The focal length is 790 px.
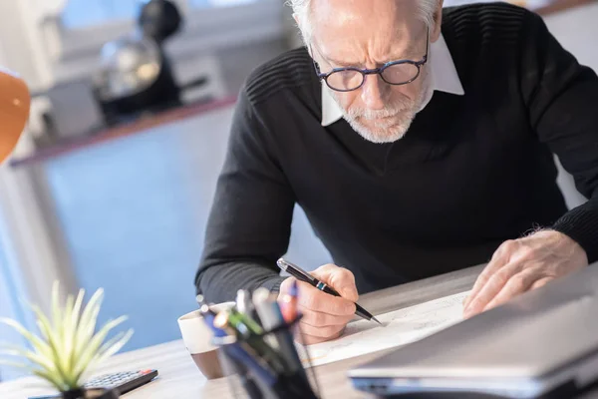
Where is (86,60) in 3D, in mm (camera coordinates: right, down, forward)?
(-954, -624, 3539)

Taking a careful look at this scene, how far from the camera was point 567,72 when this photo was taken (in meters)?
1.40

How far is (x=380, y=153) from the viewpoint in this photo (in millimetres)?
1431

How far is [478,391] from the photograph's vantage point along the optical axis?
57 centimetres

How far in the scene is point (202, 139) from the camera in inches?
113

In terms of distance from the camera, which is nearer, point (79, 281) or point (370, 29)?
point (370, 29)

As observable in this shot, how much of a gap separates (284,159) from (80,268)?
5.43 ft

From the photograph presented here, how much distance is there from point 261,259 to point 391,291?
0.30 meters

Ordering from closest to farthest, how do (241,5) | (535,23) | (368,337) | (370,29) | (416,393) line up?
(416,393) < (368,337) < (370,29) < (535,23) < (241,5)

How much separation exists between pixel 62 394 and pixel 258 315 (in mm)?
235

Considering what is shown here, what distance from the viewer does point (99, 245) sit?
9.49ft

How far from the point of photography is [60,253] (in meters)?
2.91

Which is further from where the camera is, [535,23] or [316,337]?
[535,23]

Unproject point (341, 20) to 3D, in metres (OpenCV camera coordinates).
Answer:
(0.06, -0.27, 1.20)

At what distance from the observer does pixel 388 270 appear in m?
1.52

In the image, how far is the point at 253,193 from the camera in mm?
1446

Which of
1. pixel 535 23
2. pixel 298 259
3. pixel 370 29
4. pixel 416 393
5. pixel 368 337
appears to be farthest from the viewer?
pixel 298 259

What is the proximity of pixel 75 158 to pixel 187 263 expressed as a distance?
0.57 meters

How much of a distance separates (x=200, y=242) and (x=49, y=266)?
560 mm

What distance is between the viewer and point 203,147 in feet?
9.41

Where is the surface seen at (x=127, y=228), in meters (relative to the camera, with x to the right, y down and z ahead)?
(-0.64, 0.11, 2.92)

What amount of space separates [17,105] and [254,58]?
296cm

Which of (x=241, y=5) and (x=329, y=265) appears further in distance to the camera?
(x=241, y=5)
